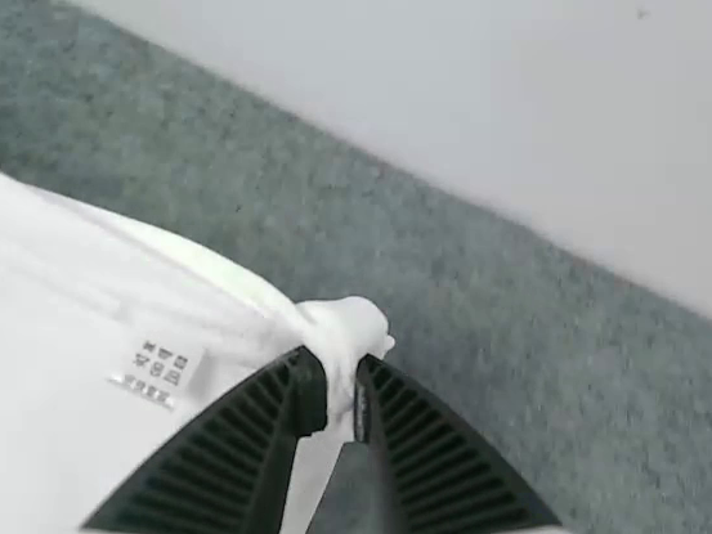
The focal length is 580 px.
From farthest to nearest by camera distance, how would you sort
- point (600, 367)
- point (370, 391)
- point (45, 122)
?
point (600, 367) → point (45, 122) → point (370, 391)

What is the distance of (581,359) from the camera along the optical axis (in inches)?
11.92

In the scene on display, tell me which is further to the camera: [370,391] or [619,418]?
[619,418]

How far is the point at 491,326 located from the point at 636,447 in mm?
95

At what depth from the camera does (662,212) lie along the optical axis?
0.975 ft

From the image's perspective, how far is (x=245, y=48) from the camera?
0.301 meters

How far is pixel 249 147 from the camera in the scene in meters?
0.295

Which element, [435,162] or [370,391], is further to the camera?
[435,162]

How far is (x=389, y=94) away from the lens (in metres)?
0.294

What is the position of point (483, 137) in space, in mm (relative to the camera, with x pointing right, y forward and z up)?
(65, 295, 67)

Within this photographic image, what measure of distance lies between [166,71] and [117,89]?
0.089ft

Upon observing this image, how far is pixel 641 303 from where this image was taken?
0.334 metres

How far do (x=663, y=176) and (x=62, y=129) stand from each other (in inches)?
11.13

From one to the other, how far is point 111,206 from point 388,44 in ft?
0.474

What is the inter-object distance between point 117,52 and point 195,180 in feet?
0.266

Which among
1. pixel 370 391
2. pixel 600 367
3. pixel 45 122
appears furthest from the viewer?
pixel 600 367

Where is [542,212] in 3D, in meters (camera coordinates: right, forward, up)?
(0.104, 0.318, 0.030)

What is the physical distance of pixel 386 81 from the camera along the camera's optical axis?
11.33 inches

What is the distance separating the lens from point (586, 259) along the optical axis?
0.329 m

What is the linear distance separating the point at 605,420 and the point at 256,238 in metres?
0.196

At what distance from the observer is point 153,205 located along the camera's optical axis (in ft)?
0.866

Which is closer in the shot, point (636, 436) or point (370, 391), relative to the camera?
point (370, 391)

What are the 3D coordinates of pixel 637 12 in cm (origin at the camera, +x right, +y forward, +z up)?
(11.0, 22.3, 10.0)
